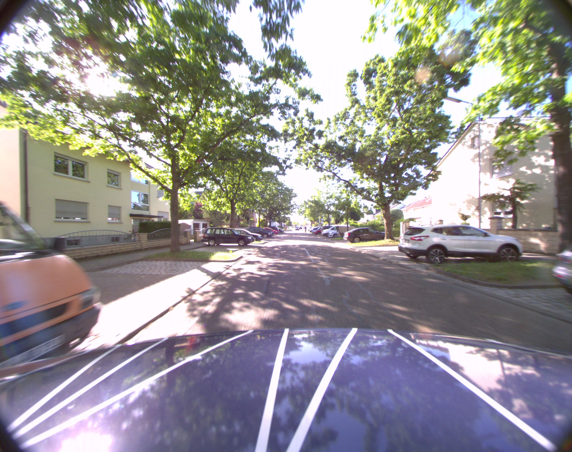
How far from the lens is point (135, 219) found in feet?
59.7

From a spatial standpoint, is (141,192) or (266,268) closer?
(266,268)

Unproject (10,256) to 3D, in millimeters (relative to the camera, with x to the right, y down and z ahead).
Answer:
(-3121, 319, 2269)

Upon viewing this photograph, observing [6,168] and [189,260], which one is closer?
[189,260]

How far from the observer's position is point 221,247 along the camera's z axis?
54.7 ft

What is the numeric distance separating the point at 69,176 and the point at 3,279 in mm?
18753

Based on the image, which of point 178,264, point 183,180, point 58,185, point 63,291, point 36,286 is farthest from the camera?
point 58,185

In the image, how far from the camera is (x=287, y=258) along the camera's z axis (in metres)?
10.3

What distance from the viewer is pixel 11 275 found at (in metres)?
2.03

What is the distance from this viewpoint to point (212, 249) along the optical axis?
49.9 ft

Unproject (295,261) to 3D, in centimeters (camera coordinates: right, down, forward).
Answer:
(40, 160, 959)

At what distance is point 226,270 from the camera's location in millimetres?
8303

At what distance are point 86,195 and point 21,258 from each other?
15933 mm

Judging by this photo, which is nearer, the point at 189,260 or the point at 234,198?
the point at 189,260

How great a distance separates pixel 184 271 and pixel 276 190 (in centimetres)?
3333

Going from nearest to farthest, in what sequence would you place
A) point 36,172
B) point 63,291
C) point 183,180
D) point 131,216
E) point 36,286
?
point 36,286
point 63,291
point 183,180
point 36,172
point 131,216

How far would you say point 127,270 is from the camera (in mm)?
8086

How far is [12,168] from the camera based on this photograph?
10.4 metres

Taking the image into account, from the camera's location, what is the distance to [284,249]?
50.3 feet

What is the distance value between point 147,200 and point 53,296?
21.5 metres

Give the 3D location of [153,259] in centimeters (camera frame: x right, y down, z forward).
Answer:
(-642, 149, 965)

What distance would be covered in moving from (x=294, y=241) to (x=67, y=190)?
17512mm

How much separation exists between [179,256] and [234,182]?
893cm
